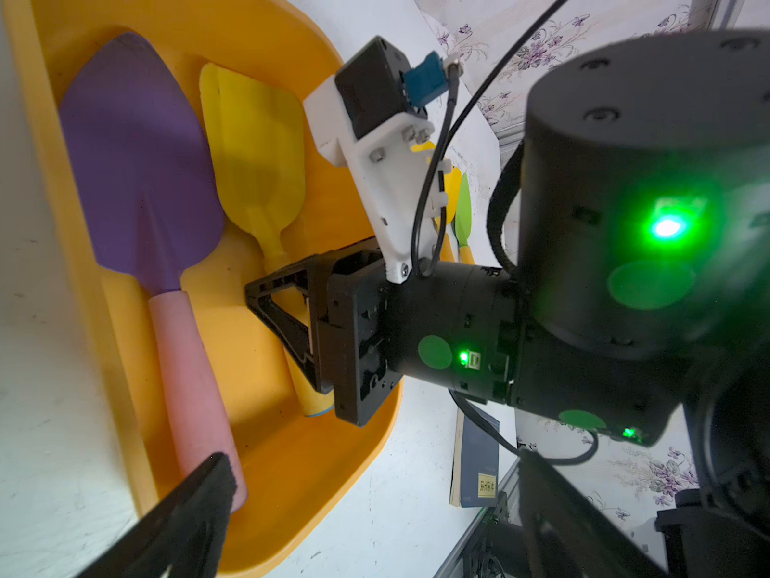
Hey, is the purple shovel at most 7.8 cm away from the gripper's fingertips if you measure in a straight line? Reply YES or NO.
NO

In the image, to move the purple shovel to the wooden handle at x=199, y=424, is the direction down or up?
down

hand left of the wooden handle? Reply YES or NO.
NO

